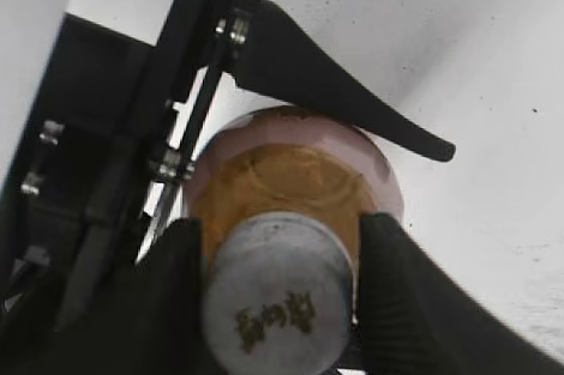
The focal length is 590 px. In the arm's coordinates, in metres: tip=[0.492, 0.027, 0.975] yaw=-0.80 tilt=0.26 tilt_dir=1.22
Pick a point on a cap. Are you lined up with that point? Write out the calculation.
Cap: pixel (279, 314)
Where the gripper would land: (281, 260)
Error right in the image ≈ 0.001 m
Error up in the image ≈ -0.004 m
Image right, in the arm's axes = (cos(yaw), sin(yaw)) = (cos(-0.80), sin(-0.80)) = (0.697, -0.717)
Image up, in the arm's axes = (-sin(yaw), cos(yaw)) = (0.717, 0.697)
Move = error right * image right + error up * image up = 0.001 * (0.697, -0.717) + (-0.004) * (0.717, 0.697) = (-0.002, -0.004) m
Goal = tip + move = (0.492, 0.027) + (-0.002, -0.004) = (0.490, 0.023) m
Length of the move = sqrt((-0.002)^2 + (-0.004)^2) = 0.004 m
Lined up (within 0.02 m)? 0.004 < 0.02, so yes
